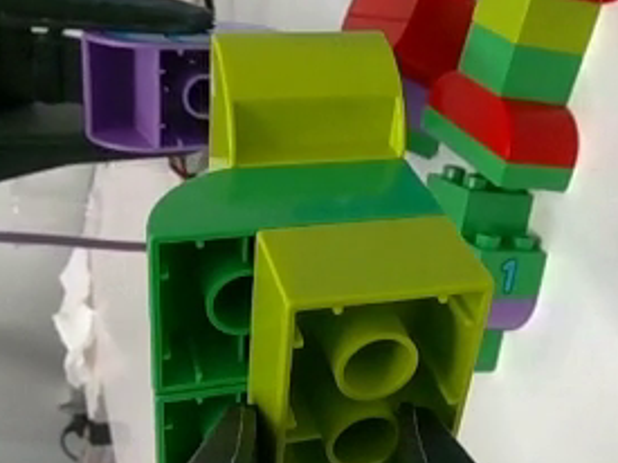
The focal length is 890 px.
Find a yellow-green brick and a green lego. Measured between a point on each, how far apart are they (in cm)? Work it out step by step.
Yellow-green brick: pixel (551, 23), depth ≈ 31.1 cm
Green lego: pixel (517, 70), depth ≈ 31.6 cm
Difference across the image ≈ 1.9 cm
Depth difference = 31.6 - 31.1 = 0.5 cm
Total distance = sqrt(difference across the image^2 + depth difference^2) = sqrt(1.9^2 + 0.5^2) = 2.0 cm
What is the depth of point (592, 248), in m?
0.32
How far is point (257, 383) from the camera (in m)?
0.14
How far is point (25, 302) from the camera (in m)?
1.33
